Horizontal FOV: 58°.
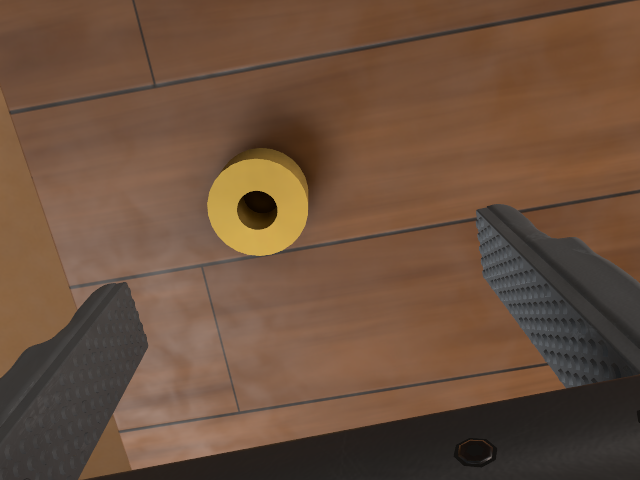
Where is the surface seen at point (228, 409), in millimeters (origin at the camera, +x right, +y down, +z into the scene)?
(-68, 126, 433)

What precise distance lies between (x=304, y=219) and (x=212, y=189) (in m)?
0.057

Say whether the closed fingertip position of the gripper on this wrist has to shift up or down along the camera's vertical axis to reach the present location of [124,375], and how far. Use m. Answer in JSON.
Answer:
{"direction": "down", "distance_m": 0.027}

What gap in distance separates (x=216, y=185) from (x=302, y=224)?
5.6 cm

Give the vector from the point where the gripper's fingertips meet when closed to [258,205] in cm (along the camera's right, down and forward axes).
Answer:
(-3.6, -3.5, 19.4)

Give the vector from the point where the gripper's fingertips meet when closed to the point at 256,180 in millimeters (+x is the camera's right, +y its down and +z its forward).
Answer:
(-33, -47, 152)

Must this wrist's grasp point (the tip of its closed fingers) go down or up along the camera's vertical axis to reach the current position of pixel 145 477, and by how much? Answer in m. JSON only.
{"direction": "down", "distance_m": 0.017}

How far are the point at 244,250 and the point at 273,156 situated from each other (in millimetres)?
60

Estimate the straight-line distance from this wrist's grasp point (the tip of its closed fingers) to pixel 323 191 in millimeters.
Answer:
200

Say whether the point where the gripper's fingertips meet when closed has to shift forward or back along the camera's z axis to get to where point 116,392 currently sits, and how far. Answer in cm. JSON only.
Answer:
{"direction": "back", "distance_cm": 2.5}

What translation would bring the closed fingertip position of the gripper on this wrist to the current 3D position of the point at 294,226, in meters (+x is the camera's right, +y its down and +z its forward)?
(-0.011, -0.021, 0.163)

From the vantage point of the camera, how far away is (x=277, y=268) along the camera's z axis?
39.7 centimetres

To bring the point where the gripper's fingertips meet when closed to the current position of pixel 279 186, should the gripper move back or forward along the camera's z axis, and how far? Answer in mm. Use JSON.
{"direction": "forward", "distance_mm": 154}

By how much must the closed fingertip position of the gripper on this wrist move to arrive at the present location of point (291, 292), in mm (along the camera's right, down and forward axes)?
(-15, 24, 218)

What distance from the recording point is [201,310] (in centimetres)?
40.6

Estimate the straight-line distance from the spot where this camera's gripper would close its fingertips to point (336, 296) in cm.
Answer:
22.1

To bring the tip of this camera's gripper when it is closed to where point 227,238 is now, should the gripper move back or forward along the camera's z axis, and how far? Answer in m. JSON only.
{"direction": "forward", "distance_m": 0.165}

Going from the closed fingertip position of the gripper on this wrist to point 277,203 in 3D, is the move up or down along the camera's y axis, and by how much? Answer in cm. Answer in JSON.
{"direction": "up", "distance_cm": 3.4}

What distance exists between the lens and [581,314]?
0.358 ft

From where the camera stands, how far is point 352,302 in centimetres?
40.6
